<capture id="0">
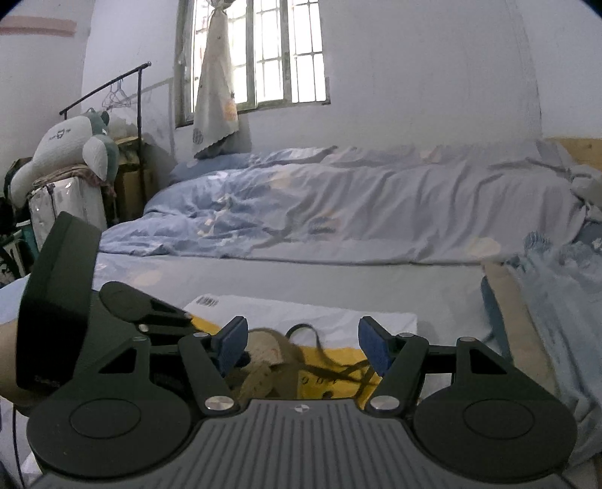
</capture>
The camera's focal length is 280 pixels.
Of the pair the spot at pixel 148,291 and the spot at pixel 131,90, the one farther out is the spot at pixel 131,90.
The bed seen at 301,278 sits 56.7 cm from the camera.
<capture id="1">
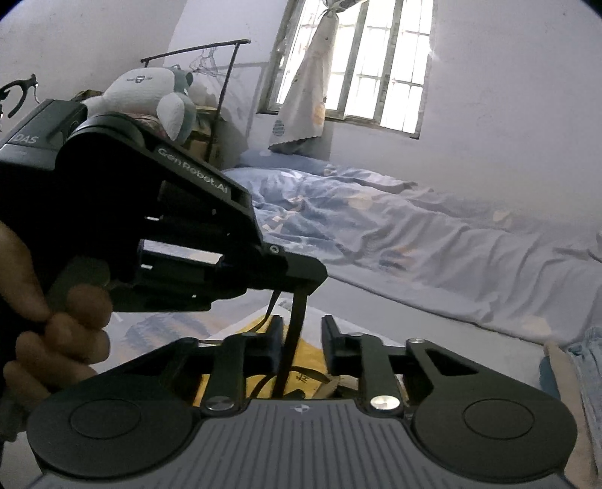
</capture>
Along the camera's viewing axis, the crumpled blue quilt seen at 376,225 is 84.9 cm out.
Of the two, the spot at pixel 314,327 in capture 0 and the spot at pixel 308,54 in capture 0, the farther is the spot at pixel 308,54 in capture 0.
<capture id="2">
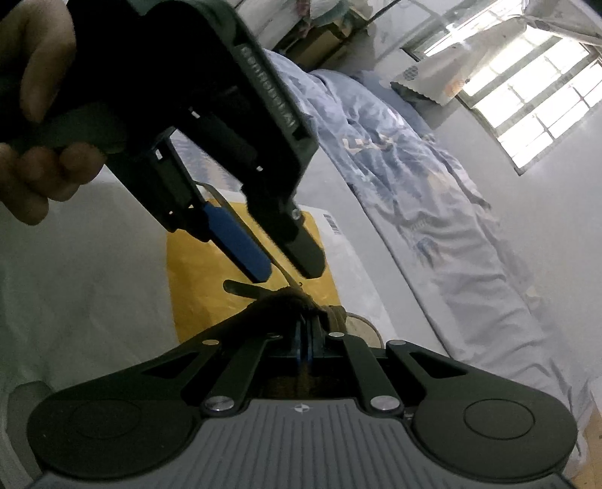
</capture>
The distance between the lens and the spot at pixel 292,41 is 116.6 cm.
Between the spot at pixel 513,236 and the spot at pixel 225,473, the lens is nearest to the spot at pixel 225,473.
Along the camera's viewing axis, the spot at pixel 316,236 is 34.1 cm out.
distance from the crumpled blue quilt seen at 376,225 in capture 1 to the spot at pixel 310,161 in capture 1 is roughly 66.8 cm
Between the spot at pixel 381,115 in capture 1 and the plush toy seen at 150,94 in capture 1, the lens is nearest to the plush toy seen at 150,94 in capture 1.
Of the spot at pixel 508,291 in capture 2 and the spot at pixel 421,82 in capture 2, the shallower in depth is the spot at pixel 508,291 in capture 2.
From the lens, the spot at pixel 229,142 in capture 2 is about 10.5 cm away.
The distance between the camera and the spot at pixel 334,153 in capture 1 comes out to 140.7 cm.
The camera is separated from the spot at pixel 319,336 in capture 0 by 35.6 cm.
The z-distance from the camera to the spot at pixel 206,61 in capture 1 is 144.5 cm.
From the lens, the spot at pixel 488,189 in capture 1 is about 111.4 cm away.
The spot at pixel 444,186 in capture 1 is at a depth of 120.7 cm.
